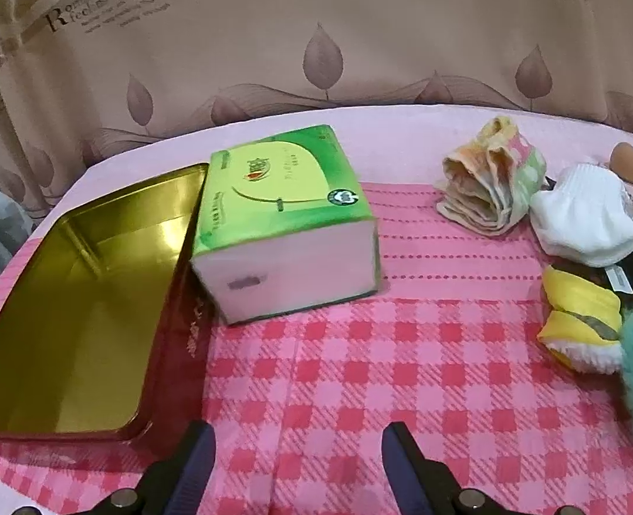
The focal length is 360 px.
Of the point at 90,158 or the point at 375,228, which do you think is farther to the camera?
the point at 90,158

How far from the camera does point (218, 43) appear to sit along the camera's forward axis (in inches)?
16.65

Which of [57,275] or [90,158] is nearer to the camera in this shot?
[57,275]

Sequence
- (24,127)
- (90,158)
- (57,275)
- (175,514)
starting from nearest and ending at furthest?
1. (175,514)
2. (57,275)
3. (24,127)
4. (90,158)

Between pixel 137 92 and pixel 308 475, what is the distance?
1.867 ft

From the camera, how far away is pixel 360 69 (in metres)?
0.43

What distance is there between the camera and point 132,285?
0.864 feet

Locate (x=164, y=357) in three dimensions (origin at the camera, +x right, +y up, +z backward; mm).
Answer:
(-69, -43, -147)

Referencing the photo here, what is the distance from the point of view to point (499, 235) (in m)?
0.24

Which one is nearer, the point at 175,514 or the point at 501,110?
the point at 175,514

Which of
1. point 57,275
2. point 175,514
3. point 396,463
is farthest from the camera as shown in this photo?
point 57,275

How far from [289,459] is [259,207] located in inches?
4.97

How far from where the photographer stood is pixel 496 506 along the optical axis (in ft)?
0.20

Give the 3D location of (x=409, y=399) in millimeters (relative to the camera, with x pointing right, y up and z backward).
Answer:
(46, -67, -161)

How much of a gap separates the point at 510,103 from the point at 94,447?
55.8 cm

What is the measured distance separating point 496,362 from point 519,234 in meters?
0.12

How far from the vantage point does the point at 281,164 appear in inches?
8.60

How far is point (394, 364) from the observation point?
0.578ft

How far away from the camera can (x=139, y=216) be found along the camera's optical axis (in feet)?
1.03

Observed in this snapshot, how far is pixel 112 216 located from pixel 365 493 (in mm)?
318

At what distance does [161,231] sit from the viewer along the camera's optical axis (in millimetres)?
312

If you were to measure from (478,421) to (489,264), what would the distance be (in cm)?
10.9

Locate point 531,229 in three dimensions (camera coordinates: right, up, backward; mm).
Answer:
(161, 28, -237)
